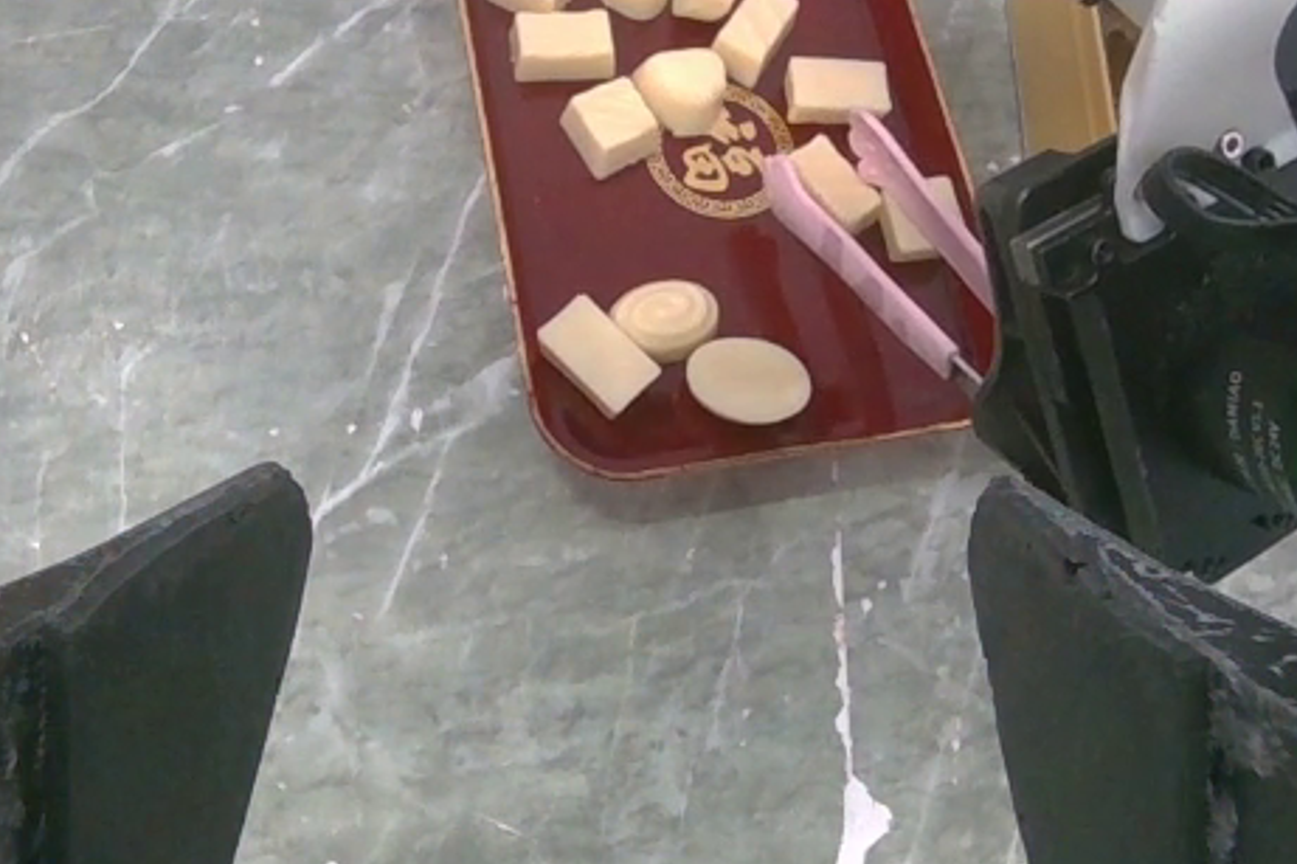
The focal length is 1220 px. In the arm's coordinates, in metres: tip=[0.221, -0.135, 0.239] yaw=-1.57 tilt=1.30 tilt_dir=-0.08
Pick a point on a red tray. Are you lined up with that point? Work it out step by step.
Red tray: at (600, 234)
Spot straight below the gripper: (459, 705)
Error right in the picture ~ 0.034 m
Error up in the picture ~ 0.156 m
Picture right, in the arm's axes = (cos(yaw), sin(yaw)) = (cos(-1.57), sin(-1.57)) = (0.001, -1.000)
Picture up, in the arm's axes = (-sin(yaw), cos(yaw)) = (1.000, 0.001)
Move = error right * picture right + error up * picture up = 0.034 * (0.001, -1.000) + 0.156 * (1.000, 0.001) = (0.156, -0.034) m
New position = tip + move = (0.221, -0.135) + (0.156, -0.034) = (0.377, -0.169) m
Length of the move = sqrt(0.156**2 + (-0.034)**2) = 0.160 m
Lined up (within 0.02 m)? 0.160 >= 0.02, so no
